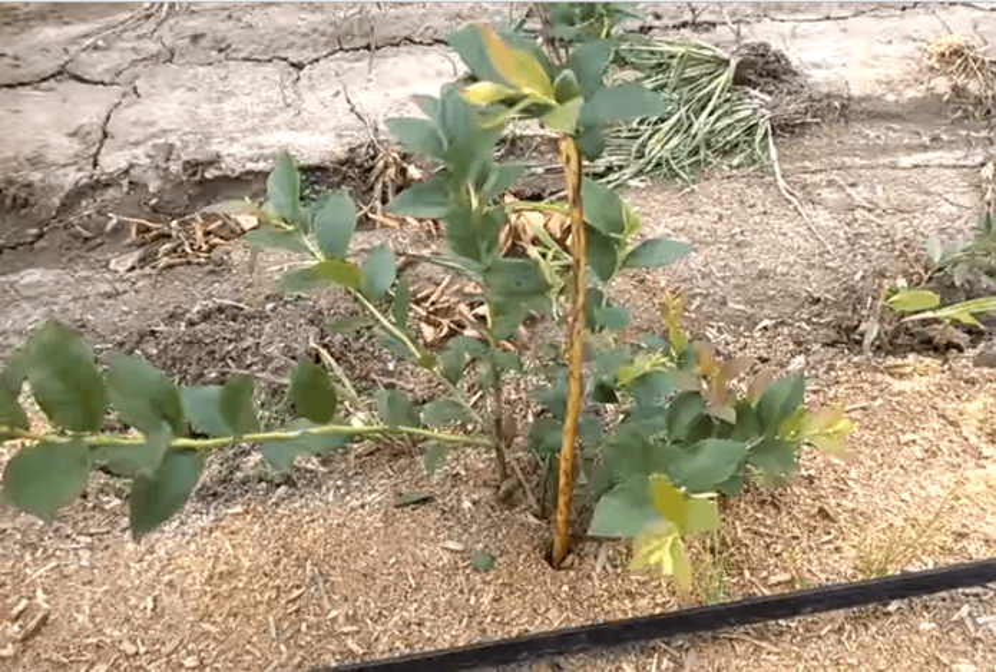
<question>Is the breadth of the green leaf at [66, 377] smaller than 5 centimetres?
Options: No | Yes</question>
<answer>Yes</answer>
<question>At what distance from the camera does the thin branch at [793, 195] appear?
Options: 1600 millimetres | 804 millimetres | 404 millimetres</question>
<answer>1600 millimetres</answer>
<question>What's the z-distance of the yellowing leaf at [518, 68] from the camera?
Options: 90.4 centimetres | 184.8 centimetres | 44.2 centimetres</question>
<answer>90.4 centimetres</answer>
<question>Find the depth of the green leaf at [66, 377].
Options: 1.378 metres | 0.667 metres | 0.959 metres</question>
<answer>0.959 metres</answer>
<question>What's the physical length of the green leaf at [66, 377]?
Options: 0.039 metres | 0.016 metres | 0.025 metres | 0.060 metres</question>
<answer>0.060 metres</answer>
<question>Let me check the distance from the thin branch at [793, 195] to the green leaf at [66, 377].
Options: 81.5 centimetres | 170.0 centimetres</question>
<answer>81.5 centimetres</answer>
